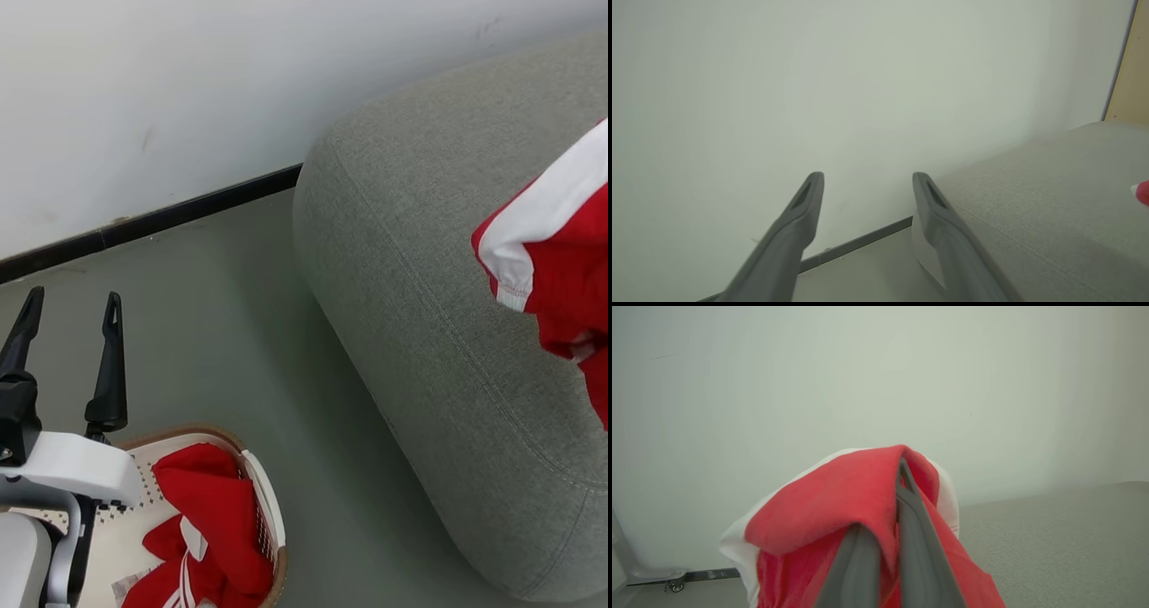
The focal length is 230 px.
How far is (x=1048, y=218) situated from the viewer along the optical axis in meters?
0.404

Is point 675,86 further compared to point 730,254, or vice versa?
point 730,254

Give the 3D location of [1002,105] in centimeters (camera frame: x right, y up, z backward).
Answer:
(53.1, 19.7, -98.9)

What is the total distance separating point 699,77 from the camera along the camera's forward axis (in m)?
0.470

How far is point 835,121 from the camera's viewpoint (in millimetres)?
652

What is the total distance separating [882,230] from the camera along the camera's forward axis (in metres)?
0.878

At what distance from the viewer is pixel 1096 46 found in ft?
3.997

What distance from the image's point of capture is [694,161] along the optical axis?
51.3 cm

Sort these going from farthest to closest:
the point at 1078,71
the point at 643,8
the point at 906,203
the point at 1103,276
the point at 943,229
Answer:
the point at 1078,71 > the point at 906,203 > the point at 643,8 > the point at 1103,276 > the point at 943,229

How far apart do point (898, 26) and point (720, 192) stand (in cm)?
66.7

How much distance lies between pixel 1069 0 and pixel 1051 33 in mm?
169

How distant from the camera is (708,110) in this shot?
49.8 centimetres

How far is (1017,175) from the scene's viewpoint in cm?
54.0

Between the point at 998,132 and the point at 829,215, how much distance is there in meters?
0.819

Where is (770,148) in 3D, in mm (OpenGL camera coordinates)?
(-296, 5, -591)

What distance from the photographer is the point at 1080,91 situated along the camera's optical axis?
1280mm

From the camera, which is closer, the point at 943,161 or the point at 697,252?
the point at 697,252

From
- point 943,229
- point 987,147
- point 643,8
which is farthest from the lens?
point 987,147

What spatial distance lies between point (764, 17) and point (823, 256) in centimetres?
73.7

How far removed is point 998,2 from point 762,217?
105.1 centimetres

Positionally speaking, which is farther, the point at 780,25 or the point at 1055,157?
the point at 1055,157

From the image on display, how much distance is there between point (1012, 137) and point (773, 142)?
1.058m

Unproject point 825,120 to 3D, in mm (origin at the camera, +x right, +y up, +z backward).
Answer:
(-158, 84, -638)
